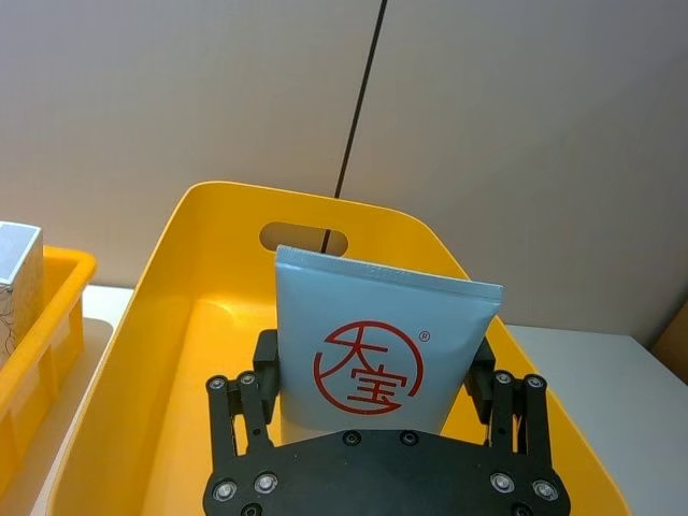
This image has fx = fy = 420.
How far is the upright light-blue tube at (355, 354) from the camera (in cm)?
14.9
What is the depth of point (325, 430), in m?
0.157
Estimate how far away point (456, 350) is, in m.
0.145
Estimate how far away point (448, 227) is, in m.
0.408
